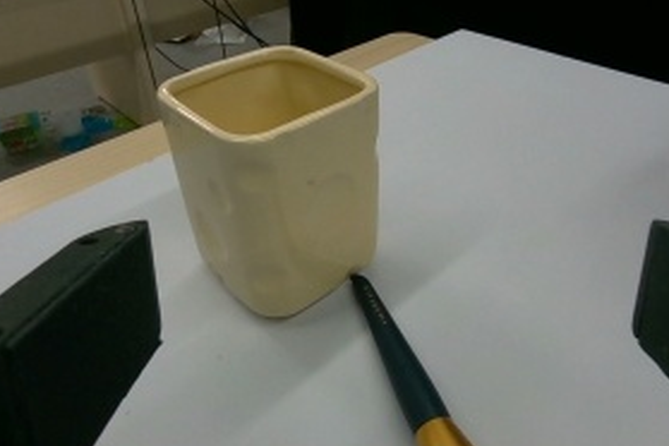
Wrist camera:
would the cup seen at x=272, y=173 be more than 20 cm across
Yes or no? No.
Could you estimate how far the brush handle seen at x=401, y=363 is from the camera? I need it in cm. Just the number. 22.9
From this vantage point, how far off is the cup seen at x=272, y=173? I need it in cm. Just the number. 20.6
